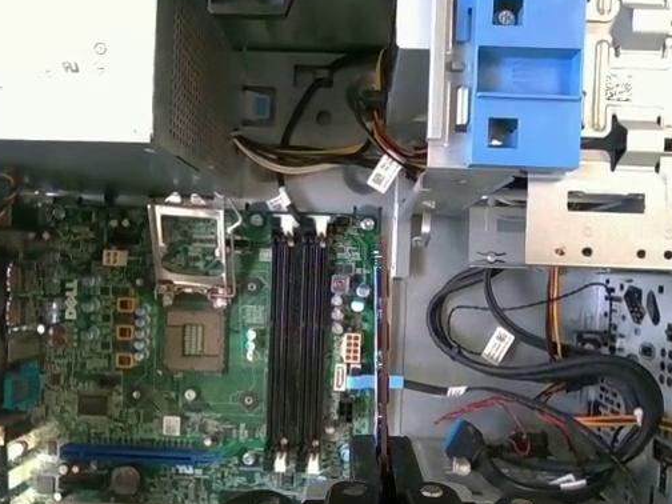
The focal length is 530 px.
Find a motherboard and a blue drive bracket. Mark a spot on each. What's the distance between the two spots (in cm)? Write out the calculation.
Motherboard: pixel (206, 334), depth ~ 34.5 cm
Blue drive bracket: pixel (520, 23), depth ~ 18.7 cm
Offset in the image plane ~ 19.8 cm
Depth offset = 34.5 - 18.7 = 15.8 cm
Straight-line distance = sqrt(offset in the image plane**2 + depth offset**2) = sqrt(19.8**2 + 15.8**2) = 25.3 cm
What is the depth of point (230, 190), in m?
0.33
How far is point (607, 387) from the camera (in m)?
0.34
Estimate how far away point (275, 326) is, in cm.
34.0
